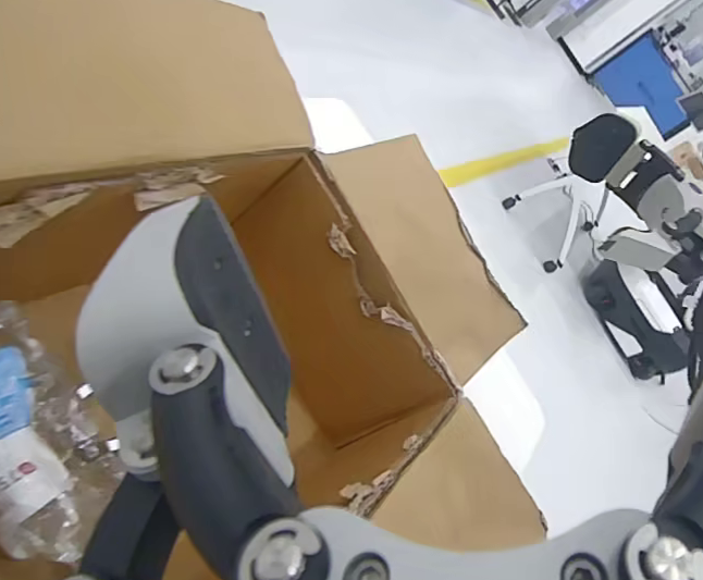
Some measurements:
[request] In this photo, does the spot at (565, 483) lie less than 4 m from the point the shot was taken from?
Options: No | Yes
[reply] Yes
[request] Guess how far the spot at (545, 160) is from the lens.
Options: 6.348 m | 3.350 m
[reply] 3.350 m
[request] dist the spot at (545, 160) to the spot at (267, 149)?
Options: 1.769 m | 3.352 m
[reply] 3.352 m
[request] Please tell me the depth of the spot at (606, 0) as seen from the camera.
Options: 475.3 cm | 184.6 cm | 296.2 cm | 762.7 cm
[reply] 475.3 cm
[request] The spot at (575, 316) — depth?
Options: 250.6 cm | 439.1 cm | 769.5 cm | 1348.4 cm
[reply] 250.6 cm
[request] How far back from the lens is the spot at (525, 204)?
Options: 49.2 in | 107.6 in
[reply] 107.6 in
